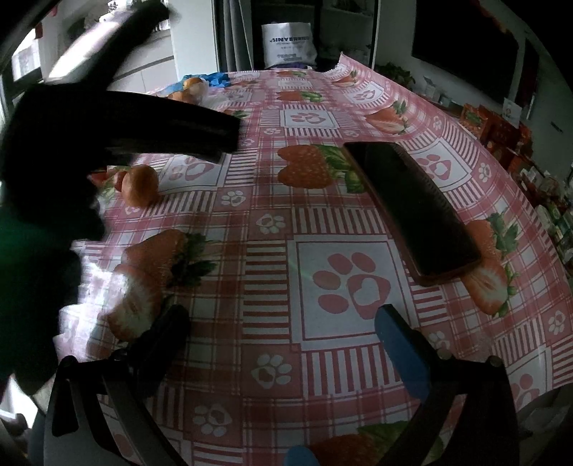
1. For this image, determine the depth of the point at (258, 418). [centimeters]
Around 8.0 centimeters
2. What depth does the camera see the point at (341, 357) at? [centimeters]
Around 9.8 centimeters
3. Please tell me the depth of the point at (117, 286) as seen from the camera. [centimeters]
Around 11.9 centimeters
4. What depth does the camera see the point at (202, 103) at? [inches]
Around 11.9 inches
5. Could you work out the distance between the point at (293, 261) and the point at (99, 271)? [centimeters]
Around 14.9 centimeters
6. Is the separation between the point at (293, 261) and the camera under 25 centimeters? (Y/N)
Y
